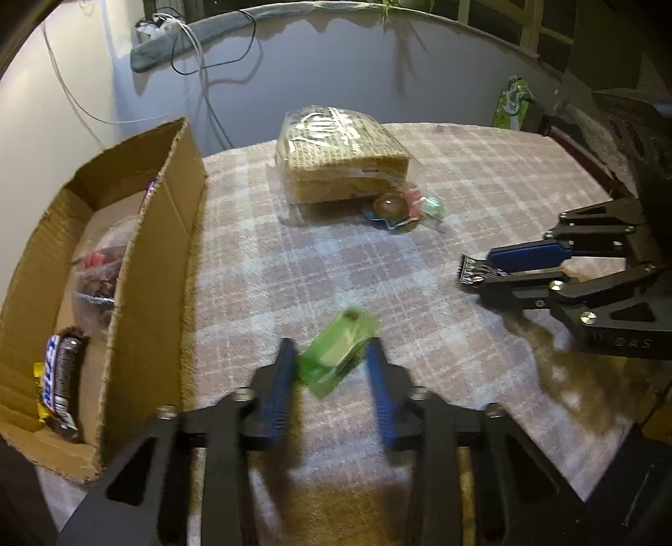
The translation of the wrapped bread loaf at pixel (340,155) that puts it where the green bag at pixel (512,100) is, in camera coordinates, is 61.6 cm to the right, 53.7 cm up and 41.3 cm forward.
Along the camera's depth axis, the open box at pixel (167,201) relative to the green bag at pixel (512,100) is closer.
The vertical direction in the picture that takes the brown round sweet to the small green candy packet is down.
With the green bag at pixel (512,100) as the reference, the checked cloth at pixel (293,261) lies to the left in the picture.
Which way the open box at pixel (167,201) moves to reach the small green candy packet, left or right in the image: right.
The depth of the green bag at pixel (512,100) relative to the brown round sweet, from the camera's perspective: farther.
